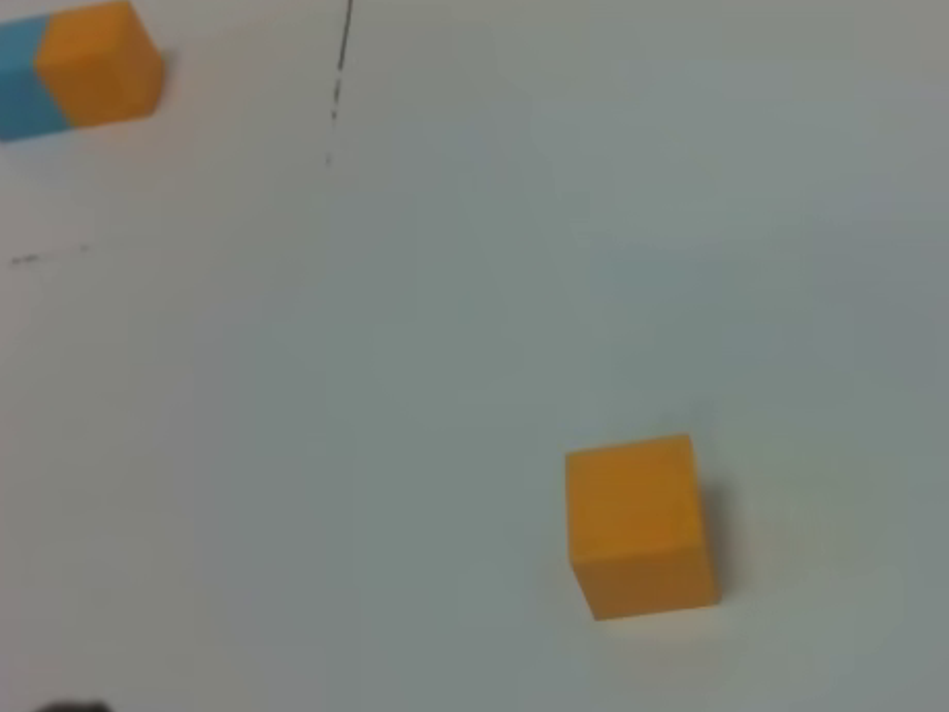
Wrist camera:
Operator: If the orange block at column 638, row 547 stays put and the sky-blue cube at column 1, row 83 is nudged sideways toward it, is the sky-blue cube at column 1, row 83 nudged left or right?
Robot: right
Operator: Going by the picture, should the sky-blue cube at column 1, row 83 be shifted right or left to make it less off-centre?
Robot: right
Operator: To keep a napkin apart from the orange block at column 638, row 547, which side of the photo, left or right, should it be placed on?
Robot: left
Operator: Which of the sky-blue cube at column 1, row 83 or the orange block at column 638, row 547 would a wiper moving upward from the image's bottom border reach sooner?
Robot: the orange block
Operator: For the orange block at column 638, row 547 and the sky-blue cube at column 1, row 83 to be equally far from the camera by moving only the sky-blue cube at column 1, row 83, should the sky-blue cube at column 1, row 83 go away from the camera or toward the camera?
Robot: toward the camera
